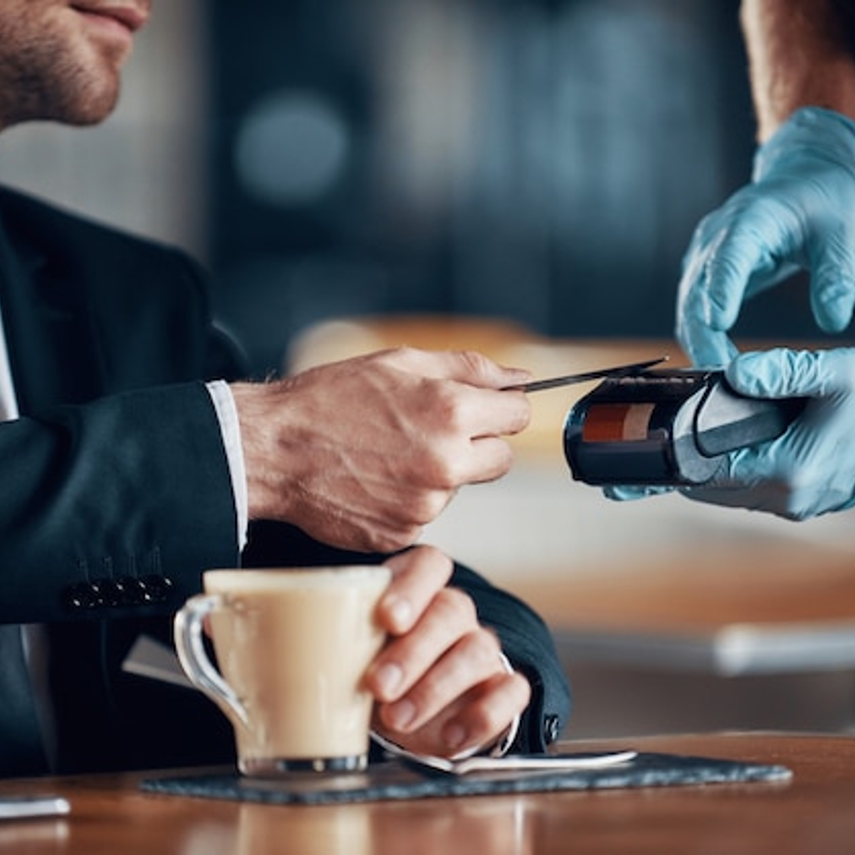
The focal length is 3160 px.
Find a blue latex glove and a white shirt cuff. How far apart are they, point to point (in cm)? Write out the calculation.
Blue latex glove: pixel (843, 428), depth ~ 159.3 cm
White shirt cuff: pixel (232, 453), depth ~ 149.5 cm
Gap across the image ~ 30.2 cm
Depth gap = 159.3 - 149.5 = 9.8 cm
Distance = sqrt(gap across the image**2 + depth gap**2) = sqrt(30.2**2 + 9.8**2) = 31.8 cm
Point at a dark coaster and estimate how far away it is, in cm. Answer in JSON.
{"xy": [461, 784], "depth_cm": 130.7}
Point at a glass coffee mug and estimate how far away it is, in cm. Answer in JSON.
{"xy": [289, 661], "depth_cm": 131.6}
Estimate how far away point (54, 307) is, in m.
1.860
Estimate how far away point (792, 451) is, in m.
1.595
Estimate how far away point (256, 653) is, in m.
1.319
